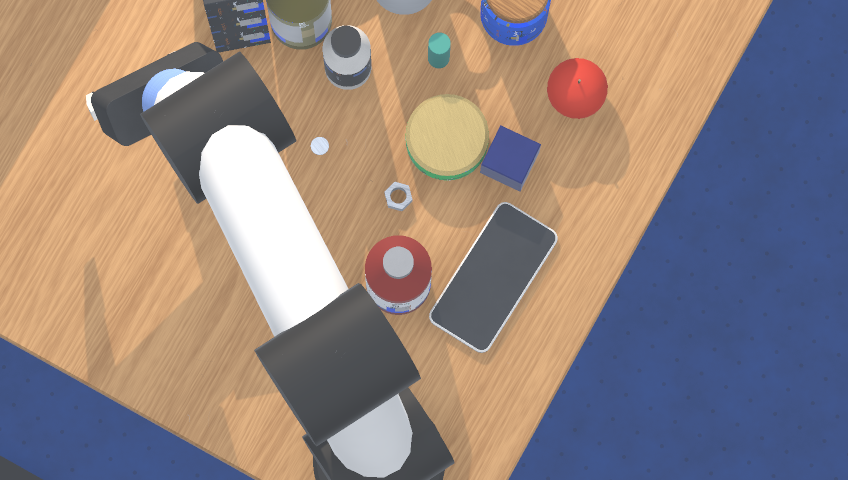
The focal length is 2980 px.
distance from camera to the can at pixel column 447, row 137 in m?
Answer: About 3.04 meters.
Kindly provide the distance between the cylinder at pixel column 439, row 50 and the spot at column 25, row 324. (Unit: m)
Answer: About 0.51 meters.
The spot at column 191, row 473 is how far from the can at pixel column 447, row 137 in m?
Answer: About 0.83 meters.
